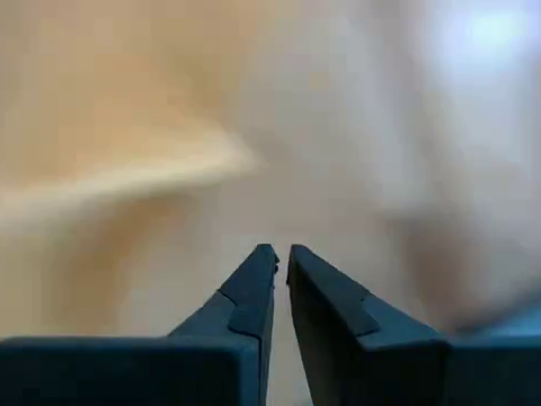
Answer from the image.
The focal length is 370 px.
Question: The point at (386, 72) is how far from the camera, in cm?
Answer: I'd estimate 18.2 centimeters.

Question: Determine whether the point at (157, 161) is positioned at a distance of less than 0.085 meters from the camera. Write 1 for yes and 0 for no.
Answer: 0

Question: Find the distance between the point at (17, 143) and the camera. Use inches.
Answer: Roughly 6.5 inches from the viewpoint.

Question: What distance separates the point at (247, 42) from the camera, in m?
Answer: About 0.172 meters.

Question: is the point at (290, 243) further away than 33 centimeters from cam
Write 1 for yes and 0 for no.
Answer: 0

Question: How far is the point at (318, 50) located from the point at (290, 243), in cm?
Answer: roughly 9.5 centimeters

